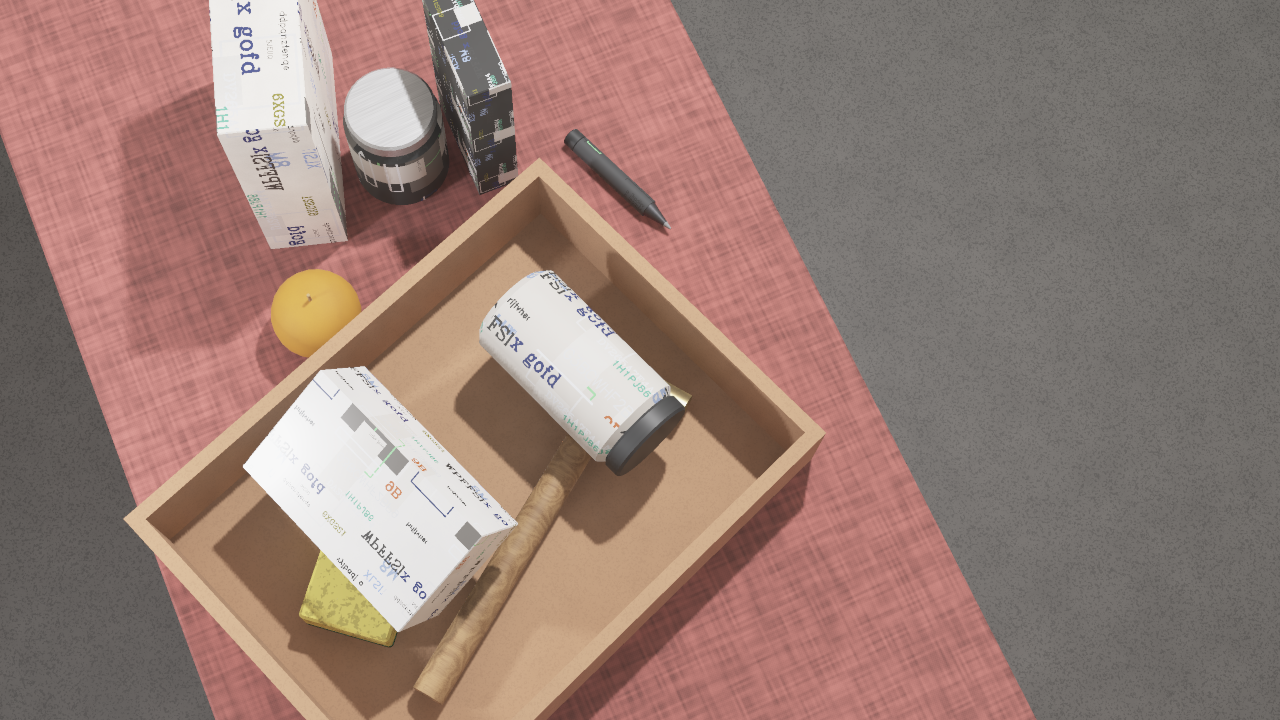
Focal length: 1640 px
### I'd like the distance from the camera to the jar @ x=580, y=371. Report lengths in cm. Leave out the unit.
116.5

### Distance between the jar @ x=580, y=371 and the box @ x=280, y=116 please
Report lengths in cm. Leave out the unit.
27.0

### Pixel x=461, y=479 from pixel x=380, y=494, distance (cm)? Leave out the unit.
6.0

